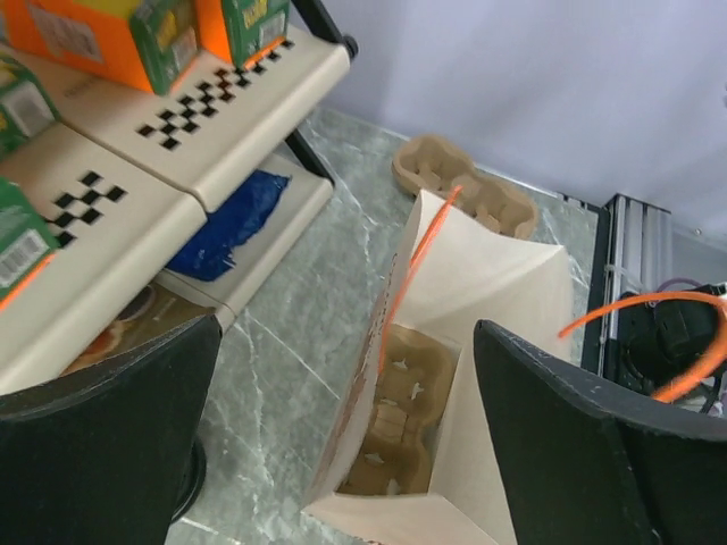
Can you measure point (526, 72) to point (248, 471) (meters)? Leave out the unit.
0.62
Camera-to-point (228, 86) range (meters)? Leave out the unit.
0.40
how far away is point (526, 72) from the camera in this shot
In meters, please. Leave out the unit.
0.62
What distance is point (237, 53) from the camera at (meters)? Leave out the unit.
0.40
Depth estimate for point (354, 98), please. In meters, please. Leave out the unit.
0.75
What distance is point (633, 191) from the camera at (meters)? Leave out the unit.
0.72
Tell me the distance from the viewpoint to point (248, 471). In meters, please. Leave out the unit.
0.46
